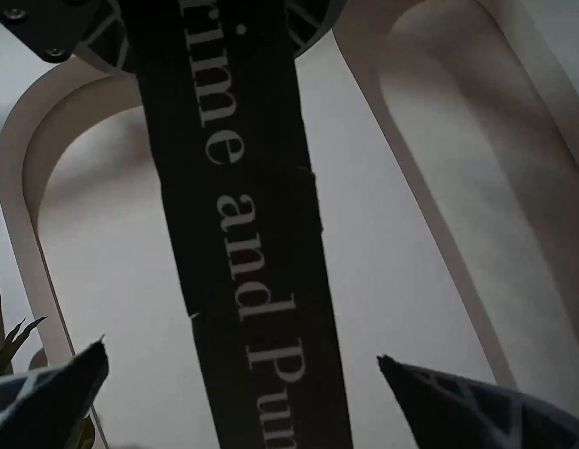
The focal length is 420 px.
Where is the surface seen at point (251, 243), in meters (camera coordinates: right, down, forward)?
(-0.008, 0.004, 0.091)

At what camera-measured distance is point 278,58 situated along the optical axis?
0.297ft

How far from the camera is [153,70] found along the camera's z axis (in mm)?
88

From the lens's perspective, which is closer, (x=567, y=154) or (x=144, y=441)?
(x=144, y=441)

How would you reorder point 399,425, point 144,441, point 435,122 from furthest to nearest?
point 435,122 → point 144,441 → point 399,425

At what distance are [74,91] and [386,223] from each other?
1302mm

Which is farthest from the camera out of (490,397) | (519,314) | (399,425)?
(519,314)

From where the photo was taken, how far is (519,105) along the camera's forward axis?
1712 mm

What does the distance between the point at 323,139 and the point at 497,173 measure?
0.728m

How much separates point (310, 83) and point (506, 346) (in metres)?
1.170

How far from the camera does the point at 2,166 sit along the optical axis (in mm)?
1369

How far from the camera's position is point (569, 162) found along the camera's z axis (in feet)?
5.487

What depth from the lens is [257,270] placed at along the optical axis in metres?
0.091

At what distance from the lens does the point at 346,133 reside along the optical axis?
4.689 feet

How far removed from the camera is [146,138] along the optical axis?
1580mm

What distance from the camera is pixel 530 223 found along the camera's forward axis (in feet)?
5.279

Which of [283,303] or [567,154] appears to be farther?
[567,154]

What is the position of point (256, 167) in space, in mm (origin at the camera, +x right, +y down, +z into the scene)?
(-7, -12, 90)

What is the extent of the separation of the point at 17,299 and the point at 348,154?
1185 mm

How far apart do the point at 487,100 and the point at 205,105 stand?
1.873 metres

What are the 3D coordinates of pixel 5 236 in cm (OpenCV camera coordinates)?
(-93.9, 3.3, 127.4)

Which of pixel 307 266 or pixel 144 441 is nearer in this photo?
pixel 307 266

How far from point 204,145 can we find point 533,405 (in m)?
0.085
